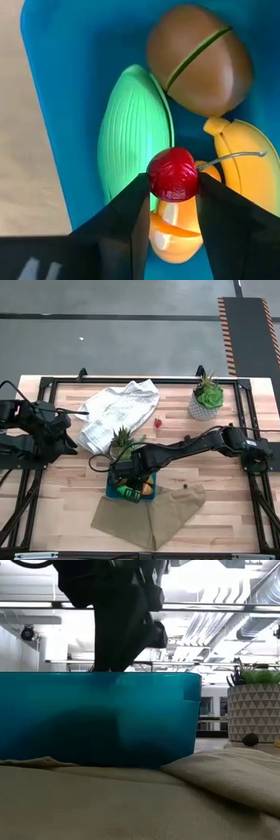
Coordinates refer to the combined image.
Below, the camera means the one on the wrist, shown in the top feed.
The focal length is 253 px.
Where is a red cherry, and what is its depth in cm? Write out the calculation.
Position in the image: (172, 175)
Edges: (169, 149), (177, 201)
Apparent span = sqrt((177 - 169)**2 + (201 - 149)**2) = 53 px
Physical span ~ 2.2 cm
Depth = focal length * physical span / apparent span = 253 * 2.2 / 53 = 10.5 cm
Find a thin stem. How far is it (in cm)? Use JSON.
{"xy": [238, 154], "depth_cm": 14.9}
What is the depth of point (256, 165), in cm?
14.8
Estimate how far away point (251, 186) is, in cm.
14.9
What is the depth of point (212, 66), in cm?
12.4
